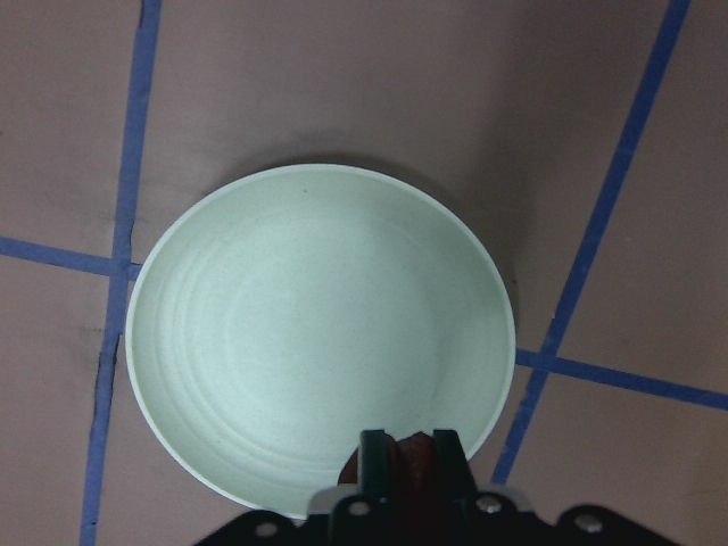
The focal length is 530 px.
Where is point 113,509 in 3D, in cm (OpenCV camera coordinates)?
(-15.9, 14.8, 32.7)

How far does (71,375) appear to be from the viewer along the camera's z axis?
301 millimetres

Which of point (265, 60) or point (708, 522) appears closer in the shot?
point (265, 60)

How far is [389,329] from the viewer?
0.290 meters

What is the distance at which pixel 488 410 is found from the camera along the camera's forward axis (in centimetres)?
28.3

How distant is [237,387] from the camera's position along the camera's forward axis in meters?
0.299

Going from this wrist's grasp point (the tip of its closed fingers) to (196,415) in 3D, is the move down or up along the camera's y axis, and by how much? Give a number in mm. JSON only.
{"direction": "down", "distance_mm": 23}

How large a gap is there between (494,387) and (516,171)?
114mm

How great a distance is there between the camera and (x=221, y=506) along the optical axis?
1.071 ft

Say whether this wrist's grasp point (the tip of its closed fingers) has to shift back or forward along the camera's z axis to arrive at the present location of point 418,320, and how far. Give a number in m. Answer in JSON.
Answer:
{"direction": "forward", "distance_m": 0.128}

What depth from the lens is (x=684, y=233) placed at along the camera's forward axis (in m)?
0.281

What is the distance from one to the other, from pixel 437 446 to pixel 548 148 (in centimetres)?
17.9

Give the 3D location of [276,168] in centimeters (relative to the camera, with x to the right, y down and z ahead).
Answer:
(-4.2, -4.8, 24.3)

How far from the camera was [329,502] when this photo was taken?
12.1cm

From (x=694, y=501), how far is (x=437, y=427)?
178mm

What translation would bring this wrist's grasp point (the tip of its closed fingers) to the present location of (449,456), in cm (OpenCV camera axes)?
(1.0, -0.9, -2.0)

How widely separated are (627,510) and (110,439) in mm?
321

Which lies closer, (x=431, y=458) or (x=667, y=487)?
(x=431, y=458)

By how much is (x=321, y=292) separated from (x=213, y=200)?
75mm

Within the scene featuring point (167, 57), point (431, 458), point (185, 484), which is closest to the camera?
point (431, 458)

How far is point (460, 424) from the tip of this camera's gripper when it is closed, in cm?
14.2

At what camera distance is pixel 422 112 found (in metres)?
0.262

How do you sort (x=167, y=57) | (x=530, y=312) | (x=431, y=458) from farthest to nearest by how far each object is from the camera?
(x=530, y=312)
(x=167, y=57)
(x=431, y=458)

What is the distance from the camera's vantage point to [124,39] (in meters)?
0.251

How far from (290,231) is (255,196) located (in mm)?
27

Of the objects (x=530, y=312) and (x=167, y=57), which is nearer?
(x=167, y=57)

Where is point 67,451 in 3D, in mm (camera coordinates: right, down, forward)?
(-181, 107, 315)
